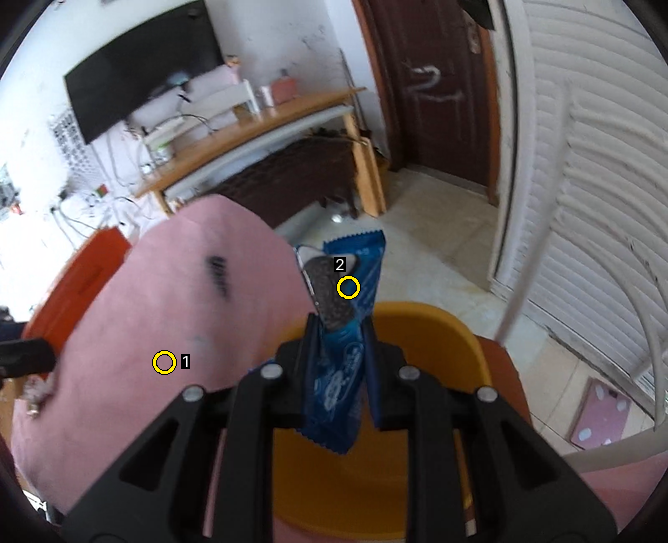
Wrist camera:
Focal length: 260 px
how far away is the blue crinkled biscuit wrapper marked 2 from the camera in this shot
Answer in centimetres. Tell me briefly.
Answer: Close to 11.1 cm.
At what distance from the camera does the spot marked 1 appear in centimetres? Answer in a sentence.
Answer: The camera is 12.2 cm from the spot marked 1.
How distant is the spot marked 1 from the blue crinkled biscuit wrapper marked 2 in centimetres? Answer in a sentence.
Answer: They're about 12.2 cm apart.
